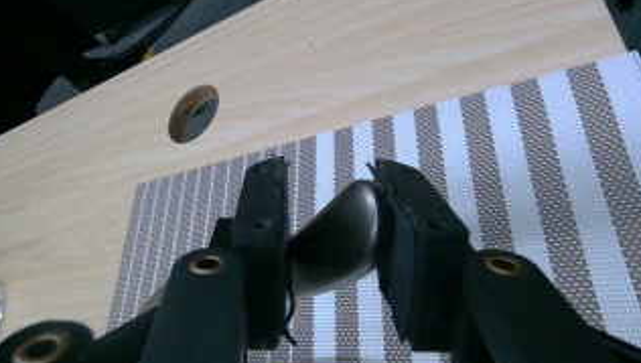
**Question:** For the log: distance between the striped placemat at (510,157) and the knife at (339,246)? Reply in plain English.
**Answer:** Measured in 3D, the distance from the striped placemat at (510,157) to the knife at (339,246) is 13.0 cm.

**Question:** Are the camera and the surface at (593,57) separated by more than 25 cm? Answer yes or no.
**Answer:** No

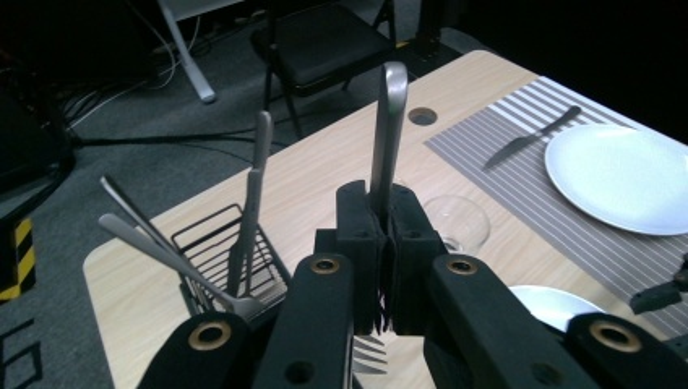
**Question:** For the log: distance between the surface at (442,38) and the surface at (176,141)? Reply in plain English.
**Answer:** Measured in 3D, the distance from the surface at (442,38) to the surface at (176,141) is 146.5 cm.

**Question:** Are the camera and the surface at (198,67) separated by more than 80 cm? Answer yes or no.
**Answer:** Yes

